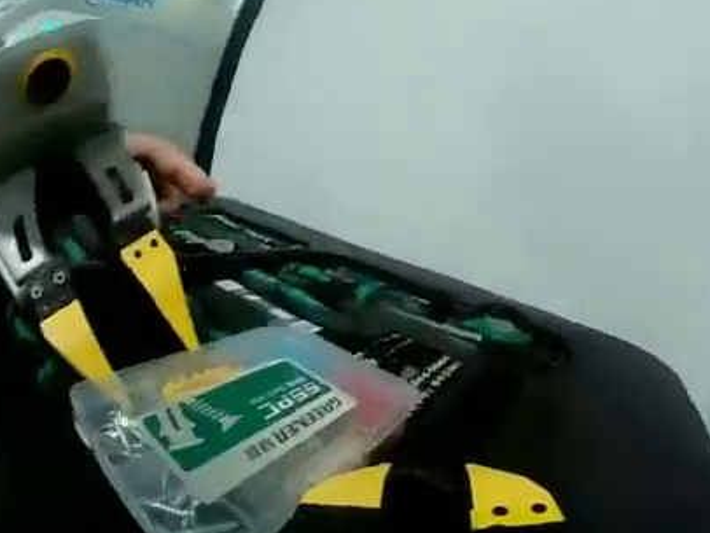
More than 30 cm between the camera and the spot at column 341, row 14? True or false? True
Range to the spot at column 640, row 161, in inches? 16.2 in
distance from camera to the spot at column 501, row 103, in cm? 51.4 cm
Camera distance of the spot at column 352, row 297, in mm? 301 mm
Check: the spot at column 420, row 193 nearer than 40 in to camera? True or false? True
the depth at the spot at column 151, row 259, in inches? 5.3 in
